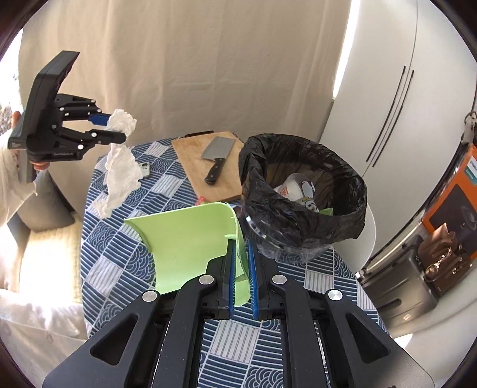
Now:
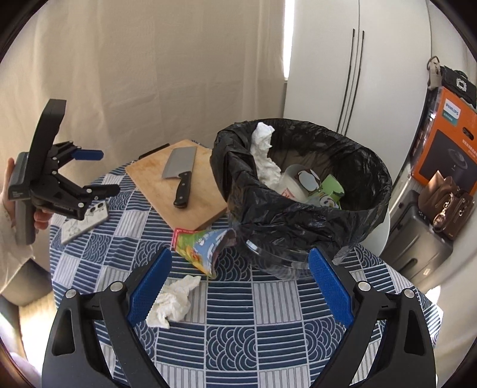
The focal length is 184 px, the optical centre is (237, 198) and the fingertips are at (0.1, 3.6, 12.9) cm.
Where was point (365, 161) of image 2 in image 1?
[356, 187]
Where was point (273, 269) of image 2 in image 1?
[262, 245]
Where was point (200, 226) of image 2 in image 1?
[220, 200]
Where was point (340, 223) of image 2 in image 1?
[304, 216]
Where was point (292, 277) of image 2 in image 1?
[274, 256]
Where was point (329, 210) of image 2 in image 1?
[297, 204]
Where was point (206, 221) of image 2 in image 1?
[226, 198]
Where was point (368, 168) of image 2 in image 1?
[356, 193]
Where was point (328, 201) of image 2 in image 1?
[312, 205]
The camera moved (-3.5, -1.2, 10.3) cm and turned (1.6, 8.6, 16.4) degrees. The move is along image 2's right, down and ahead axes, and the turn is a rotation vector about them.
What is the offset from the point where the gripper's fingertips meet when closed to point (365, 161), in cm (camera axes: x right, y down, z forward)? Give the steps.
Same point in image 1: (356, 187)
Lens distortion: too large to triangulate
Depth ≈ 24.5 cm
Right of the camera ≈ 21.2 cm
Down from the camera ≈ -6.2 cm
From the fingertips = (right, down, depth) - fingertips = (21.2, -6.2, 24.5) - (0.1, 3.6, 12.9) = (21.1, -9.8, 11.6) cm
Between the fingers? no
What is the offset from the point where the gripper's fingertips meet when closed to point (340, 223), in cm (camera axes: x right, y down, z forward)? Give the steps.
Same point in image 1: (304, 216)
Lens distortion: too large to triangulate
Depth ≈ 14.7 cm
Right of the camera ≈ 9.3 cm
Down from the camera ≈ 2.3 cm
From the fingertips = (right, down, depth) - fingertips = (9.3, 2.3, 14.7) - (0.1, 3.6, 12.9) = (9.2, -1.3, 1.8) cm
Between the fingers? no
